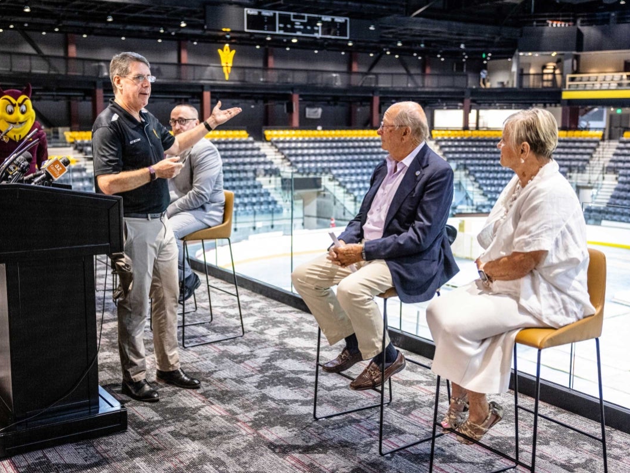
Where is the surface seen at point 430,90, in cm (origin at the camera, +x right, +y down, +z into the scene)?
(363, -459, 2076)

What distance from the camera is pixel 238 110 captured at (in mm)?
3226

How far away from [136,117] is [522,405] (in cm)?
212

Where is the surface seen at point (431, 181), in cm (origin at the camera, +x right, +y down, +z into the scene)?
(45, -21, 253)

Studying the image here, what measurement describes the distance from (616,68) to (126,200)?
5556 mm

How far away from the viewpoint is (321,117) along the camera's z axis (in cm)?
2191

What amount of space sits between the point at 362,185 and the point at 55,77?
13318mm

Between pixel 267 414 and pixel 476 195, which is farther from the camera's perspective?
pixel 476 195

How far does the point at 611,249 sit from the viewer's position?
3430mm

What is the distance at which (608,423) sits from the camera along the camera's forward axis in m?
2.71

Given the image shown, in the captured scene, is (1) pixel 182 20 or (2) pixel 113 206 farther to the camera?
(1) pixel 182 20

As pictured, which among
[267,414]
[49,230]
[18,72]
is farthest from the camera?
[18,72]

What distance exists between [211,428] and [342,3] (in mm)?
15147

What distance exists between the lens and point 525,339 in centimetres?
207

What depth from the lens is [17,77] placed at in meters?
14.9

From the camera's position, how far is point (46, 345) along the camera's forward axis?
249 cm

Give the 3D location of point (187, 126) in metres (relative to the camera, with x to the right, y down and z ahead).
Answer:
(-0.76, -0.65, 3.89)

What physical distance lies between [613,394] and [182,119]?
2705 mm

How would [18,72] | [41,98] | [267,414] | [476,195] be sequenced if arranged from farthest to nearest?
[41,98], [18,72], [476,195], [267,414]

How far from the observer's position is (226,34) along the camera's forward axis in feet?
63.0

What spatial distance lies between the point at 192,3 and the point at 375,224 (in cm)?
1411

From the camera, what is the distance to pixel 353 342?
9.21ft
